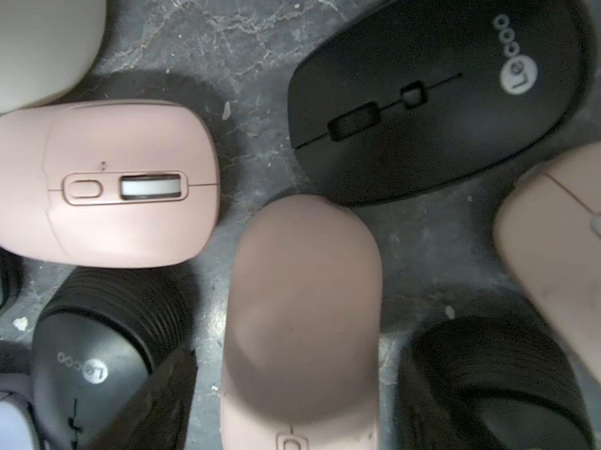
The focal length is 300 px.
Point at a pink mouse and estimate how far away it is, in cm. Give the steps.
Position in the image: (304, 315)
Endpoints: (225, 325), (379, 328)
Size in pixels = sqrt((379 - 225)^2 + (328 - 325)^2) = 154 px
Real size: about 5.1 cm
Depth = focal length * real size / size in pixels = 300 * 5.1 / 154 = 9.9 cm
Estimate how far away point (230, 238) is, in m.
0.13
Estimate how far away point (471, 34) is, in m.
0.08
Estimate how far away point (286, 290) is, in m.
0.10
